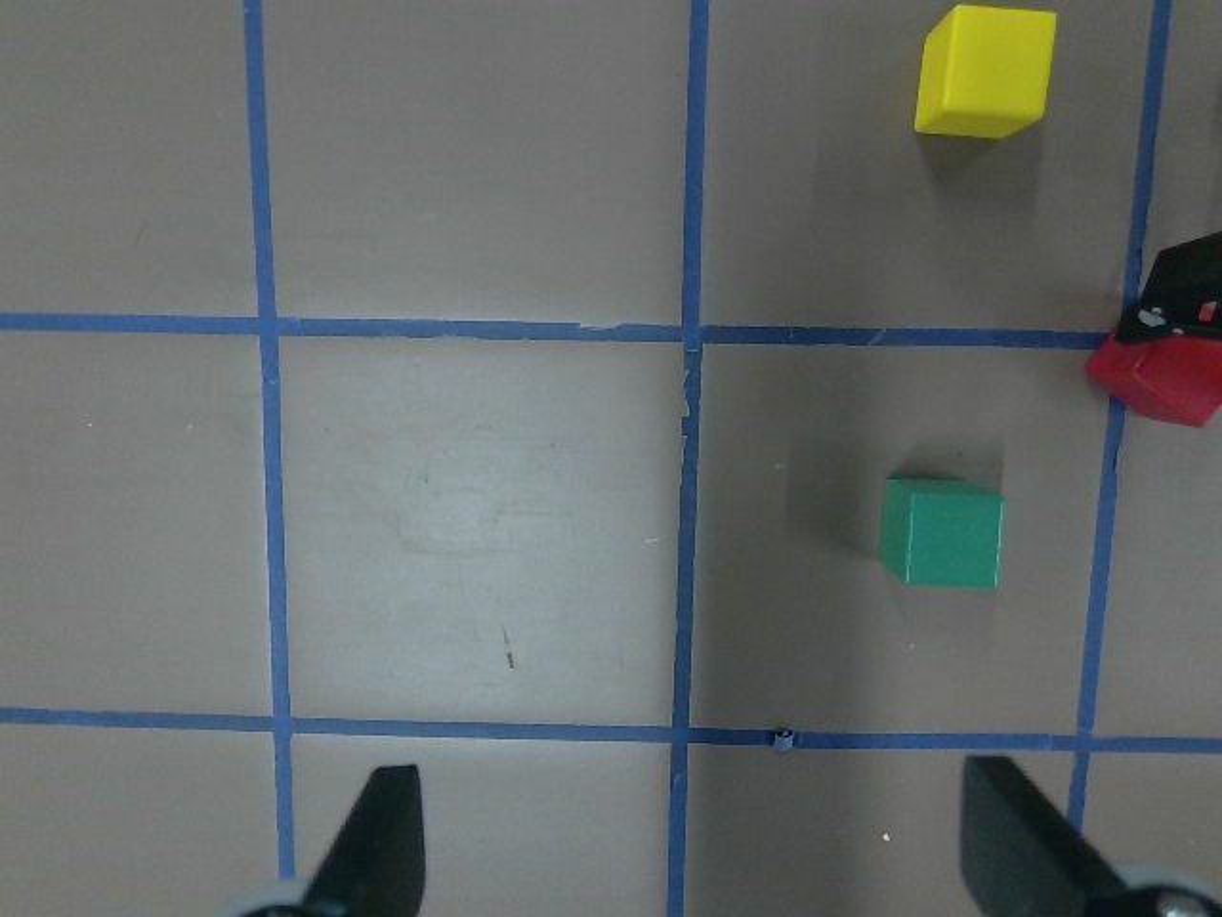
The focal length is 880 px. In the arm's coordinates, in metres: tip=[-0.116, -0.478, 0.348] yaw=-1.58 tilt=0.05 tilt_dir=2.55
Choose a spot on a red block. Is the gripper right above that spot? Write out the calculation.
Red block: at (1169, 381)
Spot straight below the gripper: (653, 473)
Gap right in the picture ≈ 0.262 m
Gap up in the picture ≈ 0.053 m
Picture right, in the arm's axes = (cos(yaw), sin(yaw)) = (cos(-1.58), sin(-1.58)) = (-0.009, -1.000)
Picture up, in the arm's axes = (-sin(yaw), cos(yaw)) = (1.000, -0.009)
Move = gap right × picture right + gap up × picture up = 0.262 × (-0.009, -1.000) + 0.053 × (1.000, -0.009) = (0.051, -0.262) m
New position = tip + move = (-0.116, -0.478) + (0.051, -0.262) = (-0.065, -0.740) m
Distance to move = √(0.051² + (-0.262)²) = 0.267 m
Lined up (within 0.02 m)? 0.267 ≥ 0.02, so no
